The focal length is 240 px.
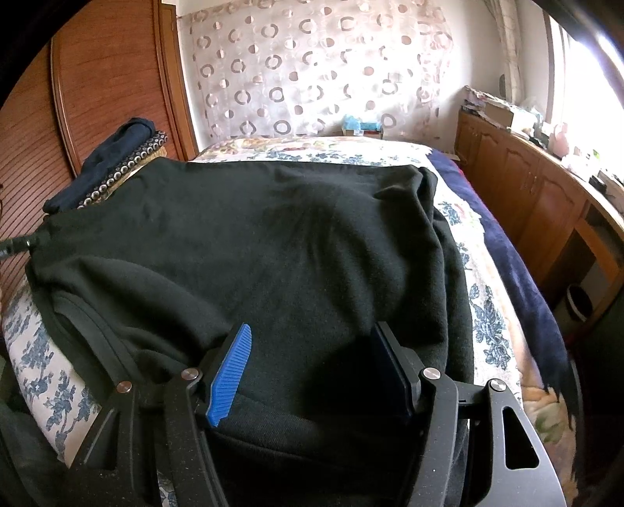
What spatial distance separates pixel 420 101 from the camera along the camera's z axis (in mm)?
1450

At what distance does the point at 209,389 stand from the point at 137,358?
0.266ft

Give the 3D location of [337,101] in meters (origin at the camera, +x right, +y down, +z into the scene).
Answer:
(0.218, -1.309, 1.599)

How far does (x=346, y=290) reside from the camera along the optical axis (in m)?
0.156

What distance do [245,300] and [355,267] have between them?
7.6cm

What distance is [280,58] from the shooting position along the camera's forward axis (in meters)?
1.368

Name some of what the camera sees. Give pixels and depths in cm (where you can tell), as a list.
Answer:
- flowered bed (35, 351)
- black sweater (273, 249): 18.8 cm

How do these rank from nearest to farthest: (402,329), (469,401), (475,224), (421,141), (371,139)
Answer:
(469,401), (402,329), (475,224), (371,139), (421,141)

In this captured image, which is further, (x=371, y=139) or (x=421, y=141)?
(x=421, y=141)

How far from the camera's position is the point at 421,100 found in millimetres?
1440

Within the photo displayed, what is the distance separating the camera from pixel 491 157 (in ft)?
3.786

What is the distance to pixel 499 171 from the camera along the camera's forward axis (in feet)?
3.615

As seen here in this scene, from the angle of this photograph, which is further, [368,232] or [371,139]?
[371,139]

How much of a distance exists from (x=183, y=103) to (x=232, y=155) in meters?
1.146

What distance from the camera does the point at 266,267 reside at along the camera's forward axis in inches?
6.97

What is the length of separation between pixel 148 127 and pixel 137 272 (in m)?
0.425

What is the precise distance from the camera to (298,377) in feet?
0.409

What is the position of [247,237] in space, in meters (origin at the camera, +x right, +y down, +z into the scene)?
(-0.051, -0.027, 0.200)
